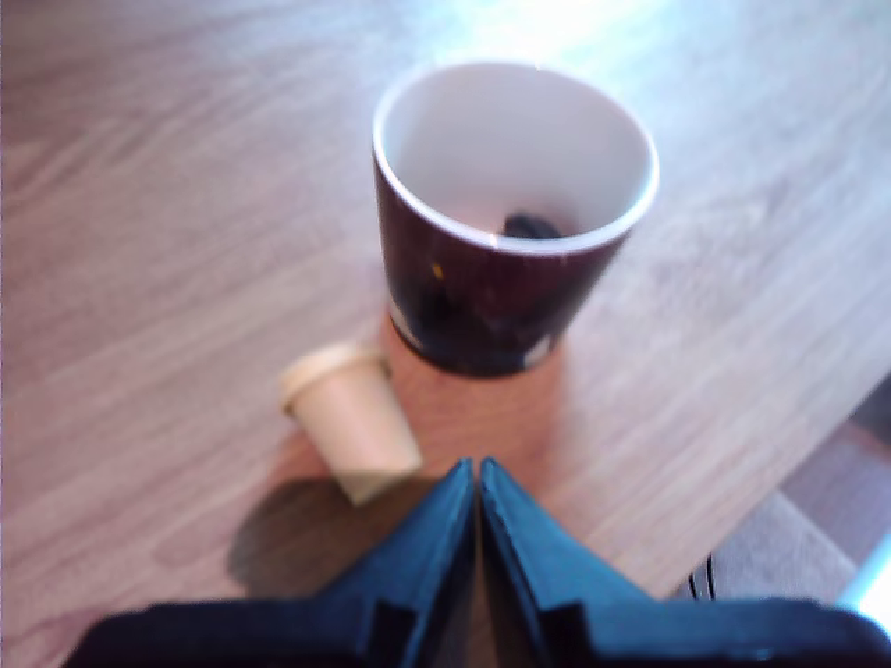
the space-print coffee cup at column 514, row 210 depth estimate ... 232 millimetres.
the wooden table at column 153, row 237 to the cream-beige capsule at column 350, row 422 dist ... 124 millimetres.
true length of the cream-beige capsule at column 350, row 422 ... 45 millimetres.
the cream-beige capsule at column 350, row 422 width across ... 28 millimetres.
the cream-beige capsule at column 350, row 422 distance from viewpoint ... 182 millimetres.
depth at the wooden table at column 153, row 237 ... 247 millimetres.
